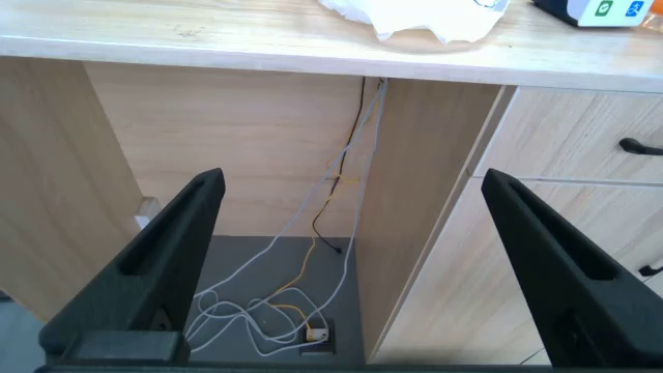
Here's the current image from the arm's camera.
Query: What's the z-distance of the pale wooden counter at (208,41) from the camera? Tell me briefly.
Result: About 13.3 in from the camera.
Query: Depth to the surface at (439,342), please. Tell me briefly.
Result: About 32.3 in.
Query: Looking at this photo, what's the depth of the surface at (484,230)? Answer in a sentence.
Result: It's roughly 20.4 in from the lens.
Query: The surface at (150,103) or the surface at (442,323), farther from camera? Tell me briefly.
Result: The surface at (150,103).
